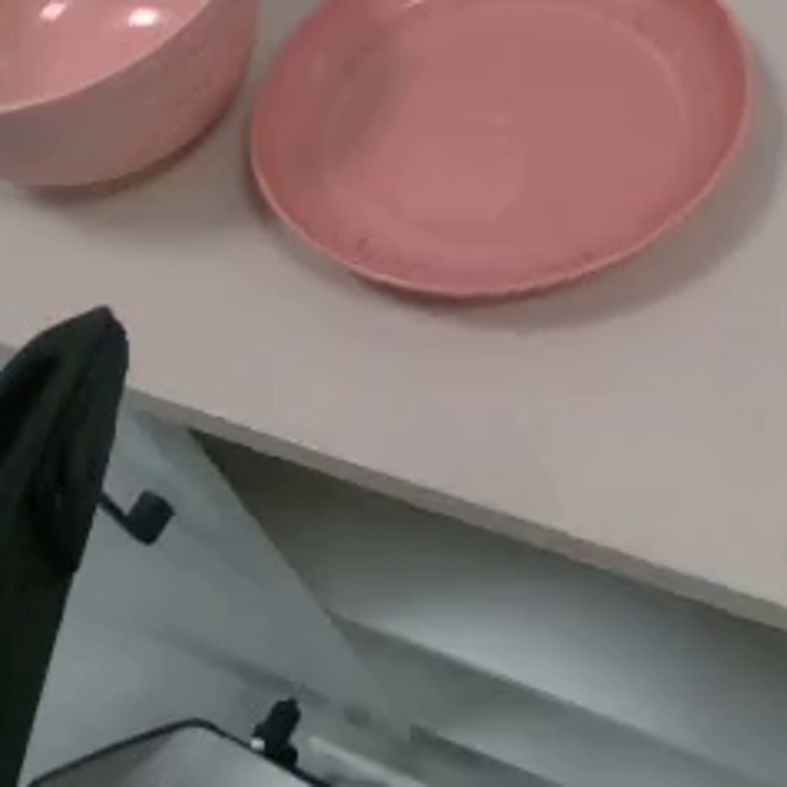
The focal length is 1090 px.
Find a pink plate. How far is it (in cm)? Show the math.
Pixel: (504, 104)
Edges: (256, 114), (748, 114)
Apparent span = 748 - 256 = 492 px
True span ~ 16.8 cm
Depth = focal length * true span / apparent span = 1090 * 16.8 / 492 = 37.2 cm
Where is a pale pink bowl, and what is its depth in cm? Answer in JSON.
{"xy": [47, 8], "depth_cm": 42.0}
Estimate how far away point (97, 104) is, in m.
0.332
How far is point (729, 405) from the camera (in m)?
0.308
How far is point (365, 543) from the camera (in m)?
0.700
